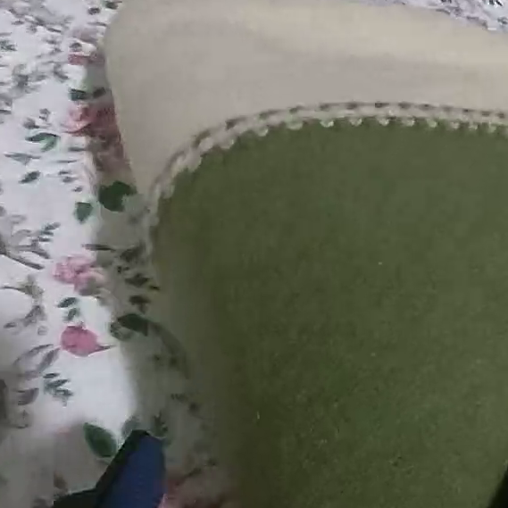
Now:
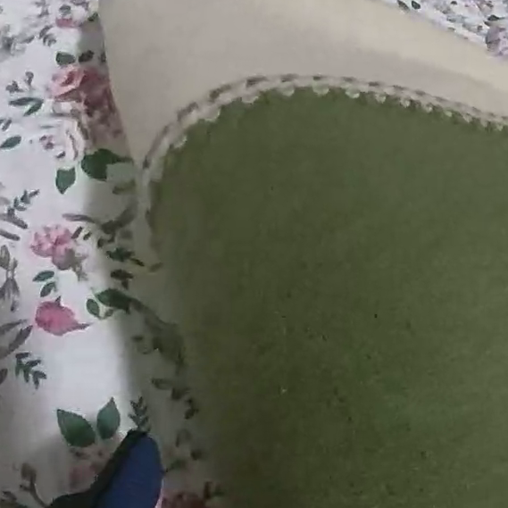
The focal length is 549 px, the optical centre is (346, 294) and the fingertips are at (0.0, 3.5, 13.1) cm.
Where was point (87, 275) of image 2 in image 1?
[107, 300]
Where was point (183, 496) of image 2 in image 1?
[201, 501]
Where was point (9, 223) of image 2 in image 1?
[33, 254]
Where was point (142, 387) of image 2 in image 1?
[162, 402]
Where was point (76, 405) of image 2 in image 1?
[100, 420]
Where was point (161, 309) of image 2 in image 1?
[174, 330]
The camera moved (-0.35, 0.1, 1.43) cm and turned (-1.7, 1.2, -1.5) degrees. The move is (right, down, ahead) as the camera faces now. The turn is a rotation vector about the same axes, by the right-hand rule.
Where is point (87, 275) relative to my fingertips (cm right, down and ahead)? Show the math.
Match in image 1: (107, 300)
Lens distortion: too large to triangulate
Depth: about 15.3 cm
Right of the camera: about -7.9 cm
Down from the camera: about -0.6 cm
Offset = (right, down, depth) - fingertips = (-7.9, -0.6, 15.3) - (0.0, 3.5, 13.1) = (-7.9, -4.1, 2.2) cm
Would closing now pinch that exact spot? no
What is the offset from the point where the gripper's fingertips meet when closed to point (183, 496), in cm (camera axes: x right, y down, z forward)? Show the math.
Match in image 1: (201, 501)
Lens distortion: significant, but it mostly cancels in the depth
Corrected for the turn = (201, 501) rotated by (1.7, -1.2, 1.5) degrees = (185, 480)
Parallax in y = 480 - 496 = -16 px
Pixels from centre = 480 - 294 = 186 px
Depth = (focal length * move down - pixels from centre * move ahead) / parallax = (549 * 0.1 - 186 * 1.43) / (-16) = (54.9 - 265.98) / (-16) = -211.08 / (-16) = 13.2 cm
Right of the camera: about -4.3 cm
Down from the camera: about 5.3 cm
Offset = (right, down, depth) - fingertips = (-4.3, 5.3, 13.2) - (0.0, 3.5, 13.1) = (-4.3, 1.8, 0.1) cm
Would closing now pinch that exact spot? no
